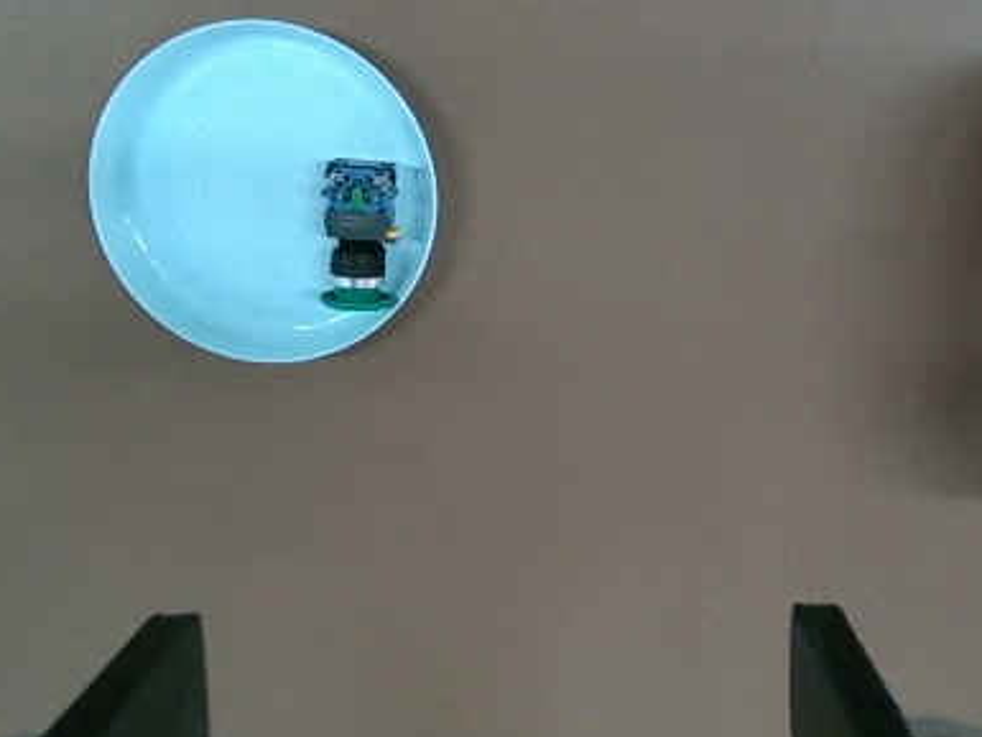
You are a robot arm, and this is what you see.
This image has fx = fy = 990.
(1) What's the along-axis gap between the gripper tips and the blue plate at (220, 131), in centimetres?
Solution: 37.2cm in the pointing direction.
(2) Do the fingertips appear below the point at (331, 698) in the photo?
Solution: No.
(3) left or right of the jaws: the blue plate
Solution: The blue plate? left.
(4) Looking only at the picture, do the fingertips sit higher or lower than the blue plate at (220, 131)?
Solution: The fingertips are lower in the picture.
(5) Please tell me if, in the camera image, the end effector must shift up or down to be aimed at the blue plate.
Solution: That's a move up.
